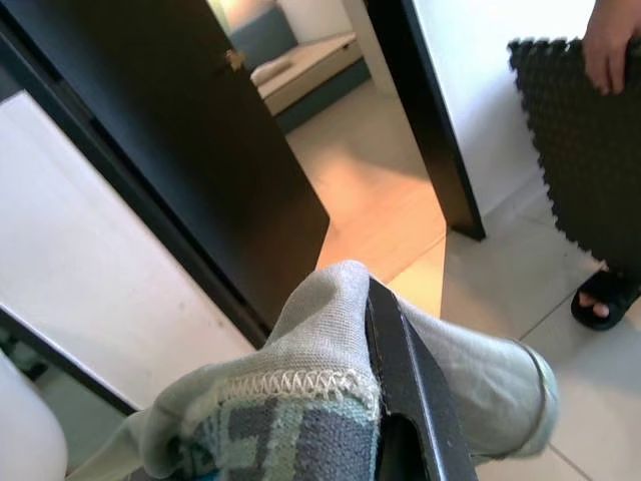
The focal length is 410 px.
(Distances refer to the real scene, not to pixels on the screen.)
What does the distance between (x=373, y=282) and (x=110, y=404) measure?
3.637 feet

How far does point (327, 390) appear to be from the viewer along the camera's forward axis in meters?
0.063

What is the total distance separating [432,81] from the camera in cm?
108.2

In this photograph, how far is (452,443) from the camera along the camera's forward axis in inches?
2.49

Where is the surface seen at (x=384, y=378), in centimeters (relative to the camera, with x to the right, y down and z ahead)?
(1.1, 2.5, 7.0)

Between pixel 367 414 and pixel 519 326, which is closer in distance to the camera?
pixel 367 414

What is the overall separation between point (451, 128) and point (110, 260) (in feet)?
3.138

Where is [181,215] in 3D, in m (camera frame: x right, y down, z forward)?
(-0.343, -0.044, 1.013)

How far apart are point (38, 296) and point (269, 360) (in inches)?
38.05

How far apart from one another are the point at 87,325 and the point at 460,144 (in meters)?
1.091

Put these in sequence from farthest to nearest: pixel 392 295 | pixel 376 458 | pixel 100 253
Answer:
pixel 100 253 → pixel 392 295 → pixel 376 458

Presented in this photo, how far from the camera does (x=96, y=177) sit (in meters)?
0.831

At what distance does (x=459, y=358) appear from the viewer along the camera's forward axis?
109mm

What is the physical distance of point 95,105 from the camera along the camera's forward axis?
0.872m

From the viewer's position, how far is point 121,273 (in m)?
0.899

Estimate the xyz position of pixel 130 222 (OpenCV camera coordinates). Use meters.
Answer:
(-0.410, -0.023, 0.880)

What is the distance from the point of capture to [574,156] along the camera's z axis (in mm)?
838

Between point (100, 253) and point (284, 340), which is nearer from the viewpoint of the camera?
point (284, 340)

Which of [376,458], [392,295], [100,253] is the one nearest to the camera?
[376,458]

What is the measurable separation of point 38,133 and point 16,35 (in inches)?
7.81

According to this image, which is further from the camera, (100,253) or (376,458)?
(100,253)

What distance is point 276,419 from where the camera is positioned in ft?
0.211

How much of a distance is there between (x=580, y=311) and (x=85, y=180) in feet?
3.818
